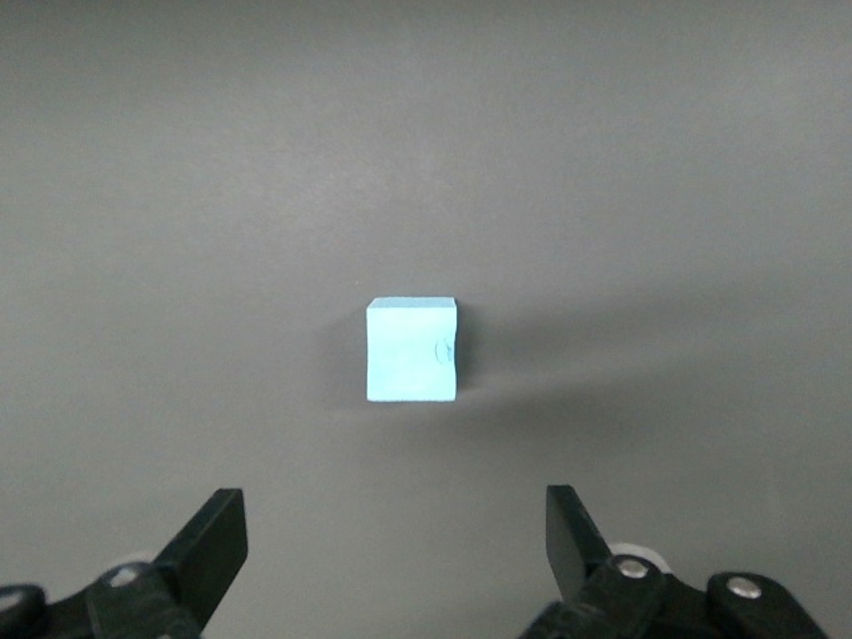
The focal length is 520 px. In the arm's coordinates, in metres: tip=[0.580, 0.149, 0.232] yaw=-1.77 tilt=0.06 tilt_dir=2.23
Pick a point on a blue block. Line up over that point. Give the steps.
Blue block: at (409, 329)
Going straight down, the gripper lands at: (423, 388)
Error right in the image ~ -0.008 m
Error up in the image ~ 0.038 m
Image right, in the arm's axes = (cos(yaw), sin(yaw)) = (cos(-1.77), sin(-1.77)) = (-0.198, -0.980)
Image up, in the arm's axes = (-sin(yaw), cos(yaw)) = (0.980, -0.198)
Move = error right * image right + error up * image up = -0.008 * (-0.198, -0.980) + 0.038 * (0.980, -0.198) = (0.039, 0.000) m
New position = tip + move = (0.580, 0.149) + (0.039, 0.000) = (0.619, 0.149) m
Length of the move = sqrt(0.039**2 + 0.000**2) = 0.039 m
Lined up to begin with (within 0.02 m)? 0.039 >= 0.02, so no
